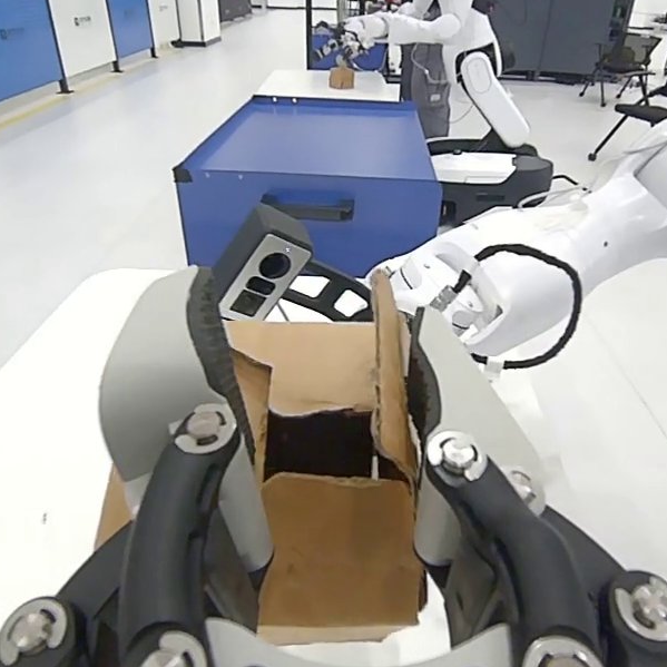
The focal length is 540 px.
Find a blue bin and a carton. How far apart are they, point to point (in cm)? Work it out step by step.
Blue bin: pixel (349, 166), depth ≈ 87.4 cm
Carton: pixel (323, 391), depth ≈ 14.3 cm
Gap across the image ≈ 27.5 cm
Depth gap = 87.4 − 14.3 = 73.1 cm
Total distance = √(gap across the image² + depth gap²) = √(27.5² + 73.1²) = 78.1 cm
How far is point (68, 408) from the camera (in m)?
0.540
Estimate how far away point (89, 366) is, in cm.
59.5
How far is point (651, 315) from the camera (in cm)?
207.6
